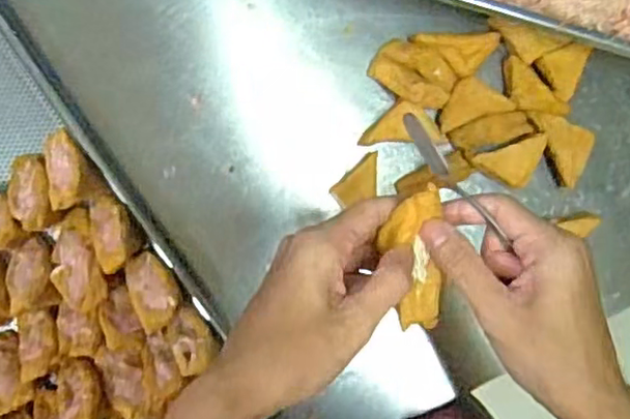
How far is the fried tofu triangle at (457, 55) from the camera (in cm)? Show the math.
Opposite edges: (408, 39), (500, 37)
Real size ≈ 8.7 cm
Size in the image = √((500 − 408)² + (39 − 37)²) = 92 px
Focal length ≈ 660 px
Distance from the camera = focal length × real size ÷ size in the image = 660 × 8.7 ÷ 92 = 62.4 cm
